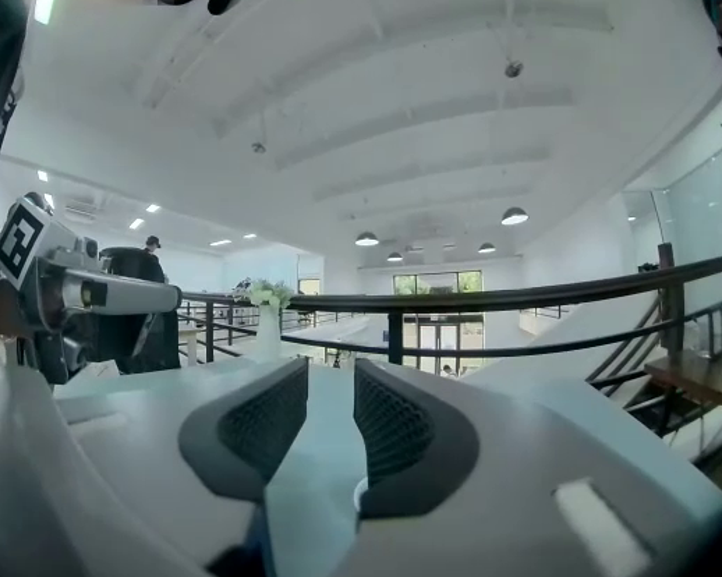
**Question:** What's the range from the camera to pixel (411, 167)? Answer in centimetres.
**Answer:** 403 centimeters

**Question:** 170 centimeters — is pixel (470, 112) closer than that to the camera? Write 1 for yes and 0 for no.
**Answer:** 0

**Question:** Camera-wise, pixel (364, 170) or pixel (233, 106), which is closer?
**Answer:** pixel (233, 106)

